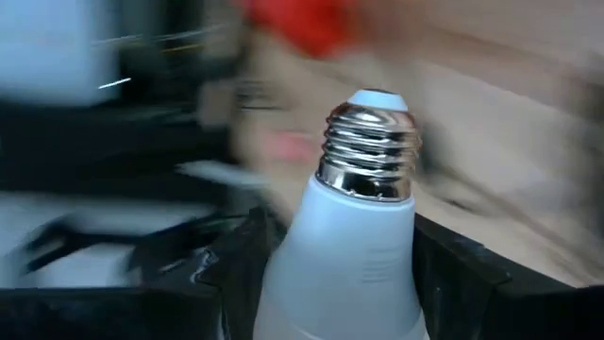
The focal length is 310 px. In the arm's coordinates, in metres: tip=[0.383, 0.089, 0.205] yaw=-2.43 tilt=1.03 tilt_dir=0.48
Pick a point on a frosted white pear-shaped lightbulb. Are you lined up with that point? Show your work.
Frosted white pear-shaped lightbulb: at (343, 255)
Going straight down, the gripper lands at: (569, 172)
Gap right in the image ≈ 0.024 m (as if seen from straight overhead; perspective puts the point's pixel left of the landing spot)
Gap up in the image ≈ 0.000 m
Image right, in the arm's axes = (cos(yaw), sin(yaw)) = (cos(-2.43), sin(-2.43)) = (-0.757, -0.653)
Image up, in the arm's axes = (-sin(yaw), cos(yaw)) = (0.653, -0.757)
Move = gap right × image right + gap up × image up = 0.024 × (-0.757, -0.653) + 0.000 × (0.653, -0.757) = (-0.018, -0.016) m
New position = tip + move = (0.383, 0.089) + (-0.018, -0.016) = (0.365, 0.073) m
Distance to move = √((-0.018)² + (-0.016)²) = 0.024 m
Lined up (within 0.02 m)? 0.024 ≥ 0.02, so no
